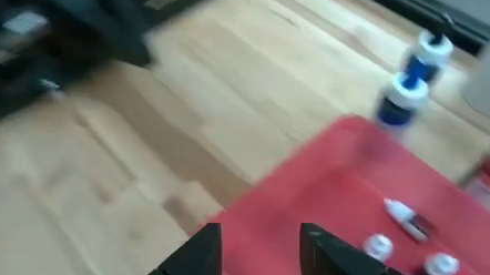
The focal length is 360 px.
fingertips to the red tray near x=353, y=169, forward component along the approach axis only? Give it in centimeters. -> 25.4 centimeters
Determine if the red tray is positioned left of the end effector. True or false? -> False
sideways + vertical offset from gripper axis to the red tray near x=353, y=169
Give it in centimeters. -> Right 11.5 centimeters; down 6.8 centimeters
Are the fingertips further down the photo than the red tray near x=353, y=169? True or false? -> True
